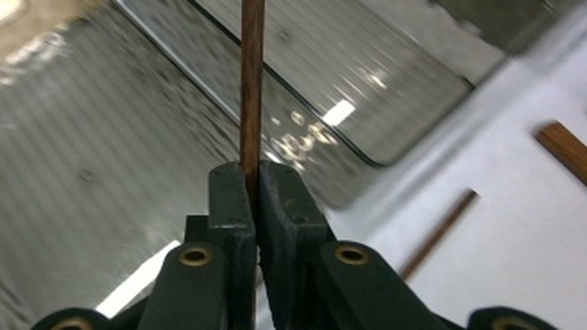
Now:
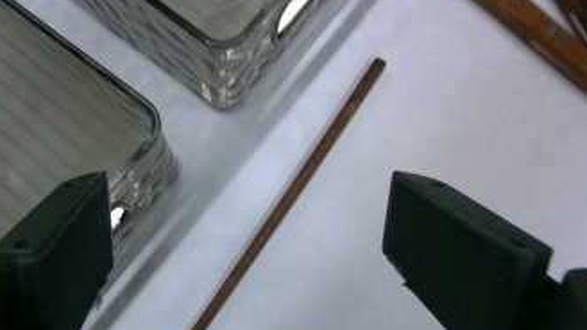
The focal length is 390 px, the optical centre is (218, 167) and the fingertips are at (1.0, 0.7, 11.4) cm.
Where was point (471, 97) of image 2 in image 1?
[553, 238]
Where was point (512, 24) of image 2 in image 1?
out of view
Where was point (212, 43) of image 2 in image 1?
[368, 162]
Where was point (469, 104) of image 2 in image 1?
[551, 244]
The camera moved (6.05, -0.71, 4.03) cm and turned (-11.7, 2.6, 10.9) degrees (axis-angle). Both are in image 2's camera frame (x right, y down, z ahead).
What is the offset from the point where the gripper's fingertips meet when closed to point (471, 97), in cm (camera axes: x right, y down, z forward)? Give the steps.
In image 1: (553, 238)
Lens distortion: small
Without the rotation = (553, 238) rotated by (11.7, -2.6, -10.9) degrees = (523, 97)
Shift in x = 523 − 471 = 52 px
Pixels from centre = 523 − 218 = 305 px
Depth = (focal length × move right − pixels from centre × move ahead) ÷ shift = (390 × 6.05 − 305 × 4.03) ÷ 52 = (2359.5 − 1229.15) ÷ 52 = 1130.35 ÷ 52 = 21.7 cm
Right of the camera = (x − centre x) × depth ÷ focal length = (471 − 218) × 21.7 ÷ 390 = 14.1 cm
Down from the camera = (y − centre y) × depth ÷ focal length = (97 − 167) × 21.7 ÷ 390 = -3.9 cm
Offset = (right, down, depth) − fingertips = (14.1, -3.9, 21.7) − (1.0, 0.7, 11.4) = (13.1, -4.6, 10.3) cm
Would the fingertips close on that exact spot? no
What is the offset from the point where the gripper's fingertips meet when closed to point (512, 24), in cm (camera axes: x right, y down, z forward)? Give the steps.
In image 1: out of view, so can't triangulate
Estimated depth ≈ 21.2 cm
Right of the camera ≈ 16.2 cm
Down from the camera ≈ -7.9 cm
Offset = (right, down, depth) − fingertips = (16.2, -7.9, 21.2) − (1.0, 0.7, 11.4) = (15.2, -8.6, 9.8) cm
Would the fingertips close on that exact spot? no
